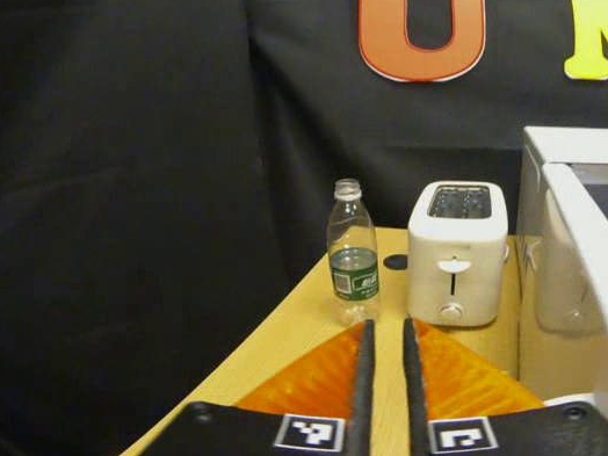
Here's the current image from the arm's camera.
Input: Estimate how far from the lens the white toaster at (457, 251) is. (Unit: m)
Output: 0.378 meters from the camera.
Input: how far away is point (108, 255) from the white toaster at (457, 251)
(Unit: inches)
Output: About 23.6 inches.
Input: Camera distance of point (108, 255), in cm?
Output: Roughly 63.7 centimeters from the viewpoint.
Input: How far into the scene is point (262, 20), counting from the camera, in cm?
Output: Its depth is about 67.7 centimeters.
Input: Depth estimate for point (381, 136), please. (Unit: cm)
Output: It's 71.1 centimeters away.
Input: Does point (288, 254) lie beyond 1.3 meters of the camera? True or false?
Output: False.
